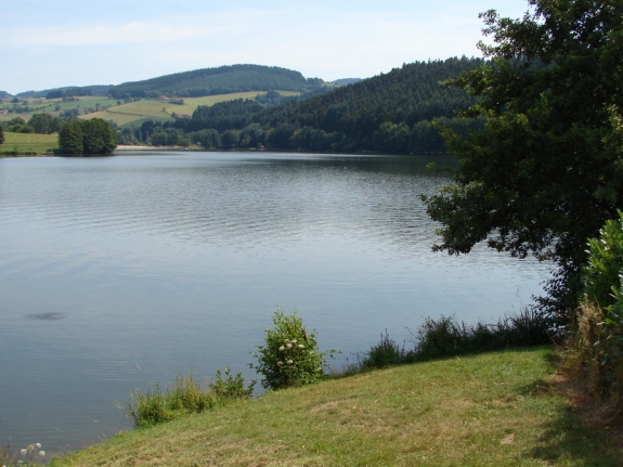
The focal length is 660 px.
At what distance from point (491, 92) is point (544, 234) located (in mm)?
4223

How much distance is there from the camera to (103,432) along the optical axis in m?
13.2

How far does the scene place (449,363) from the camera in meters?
13.1

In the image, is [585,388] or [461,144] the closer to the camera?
[585,388]

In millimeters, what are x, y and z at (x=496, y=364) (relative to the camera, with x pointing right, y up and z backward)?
(3375, -2386, -11975)

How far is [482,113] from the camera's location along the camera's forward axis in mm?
17727

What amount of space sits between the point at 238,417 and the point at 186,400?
2525mm

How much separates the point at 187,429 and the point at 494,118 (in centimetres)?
1097

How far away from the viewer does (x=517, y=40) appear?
17975mm

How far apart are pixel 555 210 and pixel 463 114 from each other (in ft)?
13.1

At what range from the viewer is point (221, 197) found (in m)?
55.7

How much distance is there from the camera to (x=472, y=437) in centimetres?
770

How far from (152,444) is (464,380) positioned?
16.8 feet

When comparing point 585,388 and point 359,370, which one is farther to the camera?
point 359,370

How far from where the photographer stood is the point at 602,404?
25.7 feet

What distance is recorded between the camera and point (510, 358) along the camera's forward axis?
1255 cm

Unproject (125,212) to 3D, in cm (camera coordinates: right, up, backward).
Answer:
(-1313, 146, -4636)

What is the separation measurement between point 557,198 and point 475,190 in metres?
2.28

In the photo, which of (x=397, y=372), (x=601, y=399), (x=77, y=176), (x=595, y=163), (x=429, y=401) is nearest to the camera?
(x=601, y=399)

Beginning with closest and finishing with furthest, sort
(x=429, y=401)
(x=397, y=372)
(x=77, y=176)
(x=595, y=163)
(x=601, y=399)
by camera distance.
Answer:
(x=601, y=399) → (x=429, y=401) → (x=397, y=372) → (x=595, y=163) → (x=77, y=176)

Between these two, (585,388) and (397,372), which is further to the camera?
(397,372)

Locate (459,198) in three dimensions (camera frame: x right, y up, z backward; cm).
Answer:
(407, 95, -1792)

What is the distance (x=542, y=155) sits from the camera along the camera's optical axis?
16.4m
